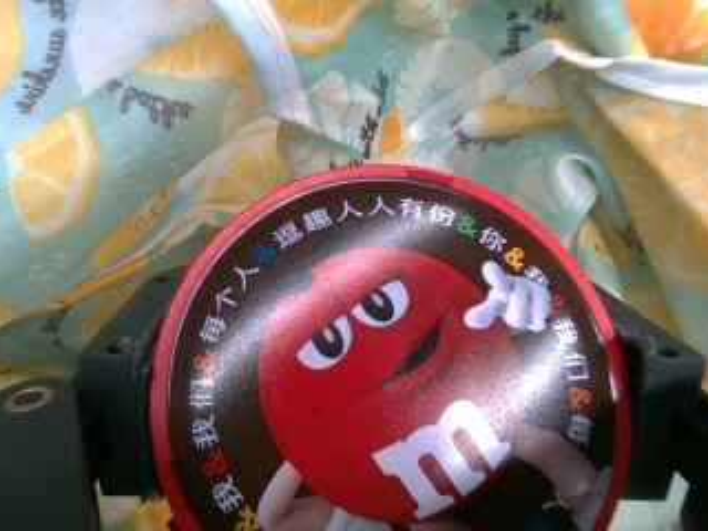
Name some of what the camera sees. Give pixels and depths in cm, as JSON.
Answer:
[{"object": "round red-rimmed disc", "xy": [388, 355], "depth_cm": 7.0}, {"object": "crumpled cloth bag", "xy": [71, 167], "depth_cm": 8.8}]

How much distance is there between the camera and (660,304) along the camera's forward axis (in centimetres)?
13.8

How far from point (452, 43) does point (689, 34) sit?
53mm

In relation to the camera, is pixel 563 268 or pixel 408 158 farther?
pixel 408 158

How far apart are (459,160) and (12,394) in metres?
0.144

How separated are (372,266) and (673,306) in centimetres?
10.1

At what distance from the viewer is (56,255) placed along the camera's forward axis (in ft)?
0.306

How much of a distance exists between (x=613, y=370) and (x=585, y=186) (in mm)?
73

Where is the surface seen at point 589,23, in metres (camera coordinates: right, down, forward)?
(0.052, -0.054, 0.109)

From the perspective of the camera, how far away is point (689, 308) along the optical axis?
0.417 ft

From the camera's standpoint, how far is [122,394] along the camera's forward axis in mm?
68

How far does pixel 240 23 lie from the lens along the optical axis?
0.258 ft

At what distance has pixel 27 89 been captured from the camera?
0.328 ft

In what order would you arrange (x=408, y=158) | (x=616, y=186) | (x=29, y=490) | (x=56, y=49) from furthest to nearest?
(x=408, y=158)
(x=616, y=186)
(x=56, y=49)
(x=29, y=490)

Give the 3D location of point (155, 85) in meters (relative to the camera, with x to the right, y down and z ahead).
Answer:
(-0.038, -0.035, 0.090)

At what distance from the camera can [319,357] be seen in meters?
0.069

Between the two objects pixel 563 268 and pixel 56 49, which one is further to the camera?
pixel 56 49

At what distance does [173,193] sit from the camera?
0.114 meters
